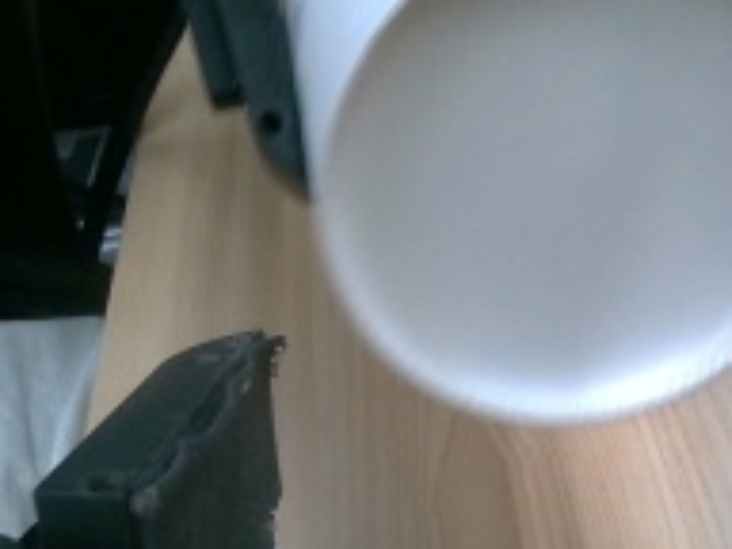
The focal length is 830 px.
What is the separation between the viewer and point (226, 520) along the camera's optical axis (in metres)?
0.082

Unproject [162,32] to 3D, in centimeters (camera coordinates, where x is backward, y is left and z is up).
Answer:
(-39.0, 8.7, 10.5)

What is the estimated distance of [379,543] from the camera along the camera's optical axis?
229mm

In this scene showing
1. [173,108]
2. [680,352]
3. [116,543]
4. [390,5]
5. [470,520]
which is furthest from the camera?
[173,108]

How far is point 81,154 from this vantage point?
0.383 metres

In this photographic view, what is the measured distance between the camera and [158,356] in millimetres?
299

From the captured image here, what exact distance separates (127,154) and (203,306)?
10.7cm

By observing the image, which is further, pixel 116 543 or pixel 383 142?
pixel 383 142

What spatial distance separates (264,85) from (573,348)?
58 mm

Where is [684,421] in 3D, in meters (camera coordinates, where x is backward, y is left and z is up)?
(-0.227, -0.092, -0.042)

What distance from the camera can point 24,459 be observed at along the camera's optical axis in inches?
11.31

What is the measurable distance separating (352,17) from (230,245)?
0.238 m

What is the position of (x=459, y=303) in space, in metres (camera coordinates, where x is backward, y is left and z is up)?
(-0.105, -0.012, -0.004)

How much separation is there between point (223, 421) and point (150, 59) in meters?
0.338

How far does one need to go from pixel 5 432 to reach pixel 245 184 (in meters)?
0.127

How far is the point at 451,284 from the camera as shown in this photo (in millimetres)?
104

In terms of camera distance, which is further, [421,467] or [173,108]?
[173,108]

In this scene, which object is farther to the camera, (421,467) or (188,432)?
(421,467)

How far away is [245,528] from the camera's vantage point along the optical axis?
0.086 metres

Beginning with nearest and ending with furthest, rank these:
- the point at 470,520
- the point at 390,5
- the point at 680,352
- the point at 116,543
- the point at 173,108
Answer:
the point at 116,543, the point at 390,5, the point at 680,352, the point at 470,520, the point at 173,108

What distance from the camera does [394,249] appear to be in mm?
102

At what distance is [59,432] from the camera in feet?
0.990
